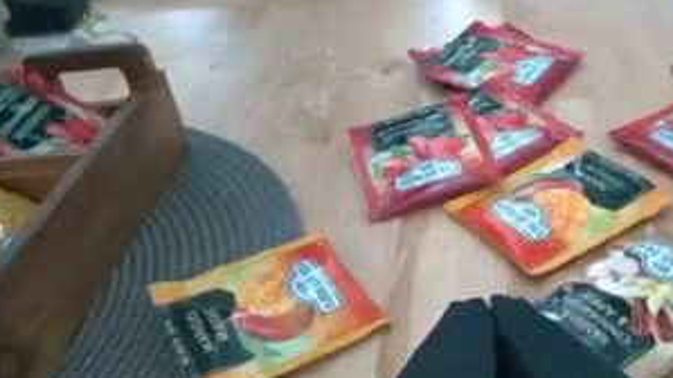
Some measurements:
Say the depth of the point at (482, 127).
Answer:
Approx. 0.365 metres.
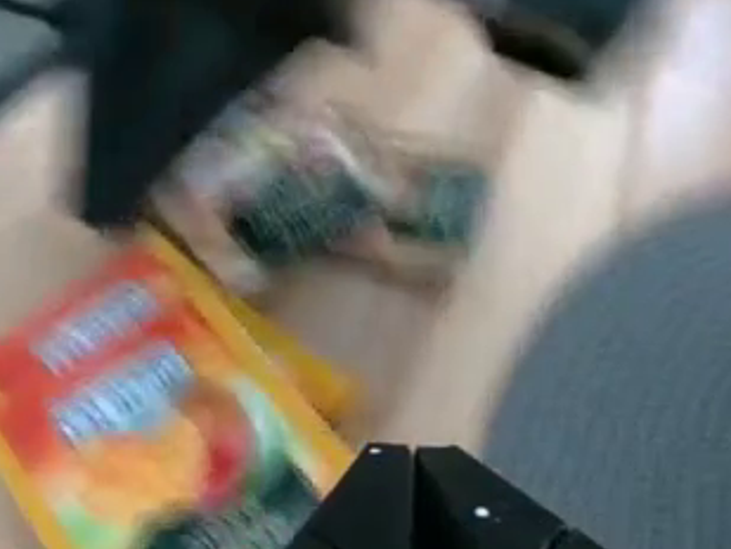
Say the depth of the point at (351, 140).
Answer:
Approx. 0.288 metres.
